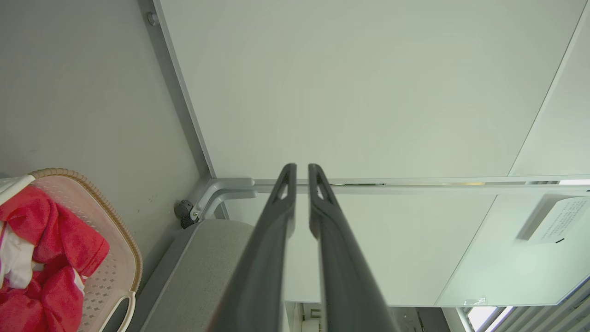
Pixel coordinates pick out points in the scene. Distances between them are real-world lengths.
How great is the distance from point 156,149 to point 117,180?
0.164 meters

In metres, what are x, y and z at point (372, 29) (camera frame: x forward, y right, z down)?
(0.599, 0.206, -0.348)

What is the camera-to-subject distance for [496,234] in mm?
1000

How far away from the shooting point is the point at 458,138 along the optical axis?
0.753 metres

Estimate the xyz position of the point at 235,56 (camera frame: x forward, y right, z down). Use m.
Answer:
(0.667, -0.176, -0.303)

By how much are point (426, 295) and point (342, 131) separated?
49.13 inches

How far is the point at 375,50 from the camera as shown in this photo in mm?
627

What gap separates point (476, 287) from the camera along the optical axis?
1253 mm

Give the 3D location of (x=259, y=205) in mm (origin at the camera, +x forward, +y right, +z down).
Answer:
(1006, -157, 208)

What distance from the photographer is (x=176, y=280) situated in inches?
22.49

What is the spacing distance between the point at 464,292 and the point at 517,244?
46.4 cm

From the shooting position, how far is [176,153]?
31.34 inches

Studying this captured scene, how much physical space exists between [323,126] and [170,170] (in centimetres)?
54.3

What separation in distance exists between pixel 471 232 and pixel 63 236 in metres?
1.366

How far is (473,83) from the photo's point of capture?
650mm

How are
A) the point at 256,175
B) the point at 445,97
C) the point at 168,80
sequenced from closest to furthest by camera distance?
the point at 445,97, the point at 168,80, the point at 256,175

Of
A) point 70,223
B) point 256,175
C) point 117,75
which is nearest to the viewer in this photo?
point 70,223

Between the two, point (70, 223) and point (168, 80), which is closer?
point (70, 223)

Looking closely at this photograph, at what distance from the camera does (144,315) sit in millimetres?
508

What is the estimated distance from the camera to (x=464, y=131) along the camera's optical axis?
0.738 meters

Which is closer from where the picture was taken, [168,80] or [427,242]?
[168,80]

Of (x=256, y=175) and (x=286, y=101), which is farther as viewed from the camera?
(x=256, y=175)

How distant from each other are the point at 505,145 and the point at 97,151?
1209 millimetres
